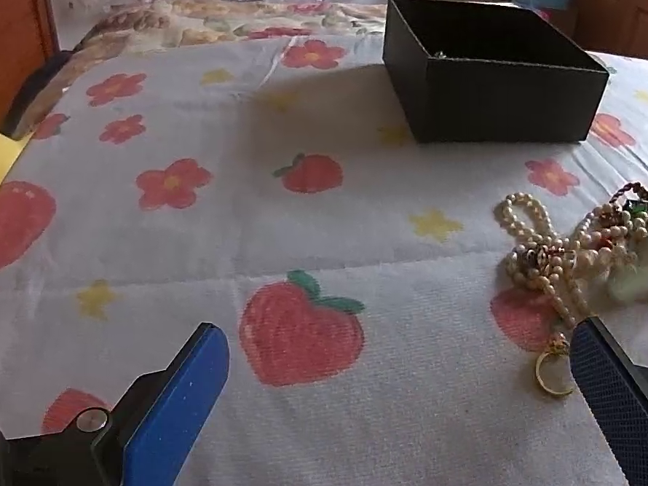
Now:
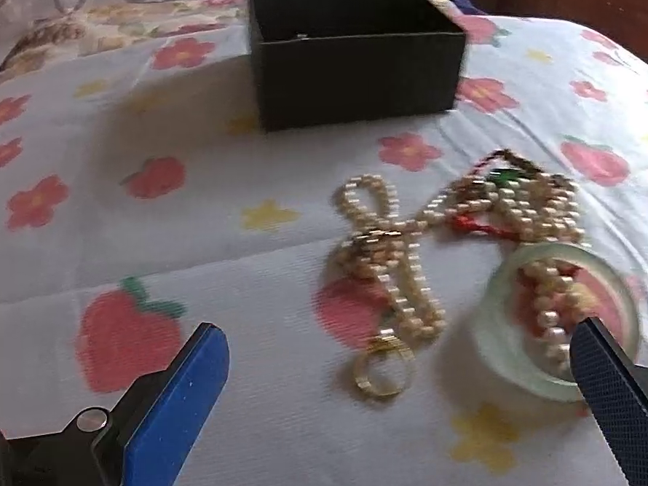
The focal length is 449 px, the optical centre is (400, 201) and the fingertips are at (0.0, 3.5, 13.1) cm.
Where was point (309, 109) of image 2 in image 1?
[463, 126]
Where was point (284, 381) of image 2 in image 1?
[466, 379]
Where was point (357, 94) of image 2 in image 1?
[508, 118]
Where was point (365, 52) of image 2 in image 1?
[522, 80]
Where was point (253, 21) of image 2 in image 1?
[410, 34]
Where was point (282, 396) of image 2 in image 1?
[465, 392]
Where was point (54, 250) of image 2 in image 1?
[203, 234]
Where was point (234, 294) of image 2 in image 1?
[411, 295]
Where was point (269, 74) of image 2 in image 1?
[433, 88]
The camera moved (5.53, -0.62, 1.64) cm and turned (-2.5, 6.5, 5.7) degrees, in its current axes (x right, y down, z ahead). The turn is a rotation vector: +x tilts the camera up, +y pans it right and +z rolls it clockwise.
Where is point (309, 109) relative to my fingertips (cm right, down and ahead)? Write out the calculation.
Same point in image 1: (463, 126)
Lens distortion: small
With the camera's turn undone = (463, 126) rotated by (2.5, -6.5, -5.7) degrees = (403, 103)
Shift in x = 403 - 309 = 94 px
Pixels from centre = 403 - 400 = 3 px
Depth = (focal length * move right - pixels from centre * move ahead) / shift = (449 * 5.53 - 3 * 1.64) / 94 = (2482.97 - 4.92) / 94 = 2478.05 / 94 = 26.4 cm
Right of the camera: about -5.5 cm
Down from the camera: about -5.5 cm
From the fingertips = (right, down, depth) - fingertips = (-5.5, -5.5, 26.4) - (0.0, 3.5, 13.1) = (-5.5, -9.0, 13.3) cm
Between the fingers? no
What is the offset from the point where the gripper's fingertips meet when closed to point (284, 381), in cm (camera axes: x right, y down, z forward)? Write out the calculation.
Same point in image 1: (466, 379)
Lens distortion: too large to triangulate
Depth: about 14.7 cm
Right of the camera: about -4.1 cm
Down from the camera: about 6.4 cm
From the fingertips = (right, down, depth) - fingertips = (-4.1, 6.4, 14.7) - (0.0, 3.5, 13.1) = (-4.1, 2.9, 1.6) cm
Between the fingers? no
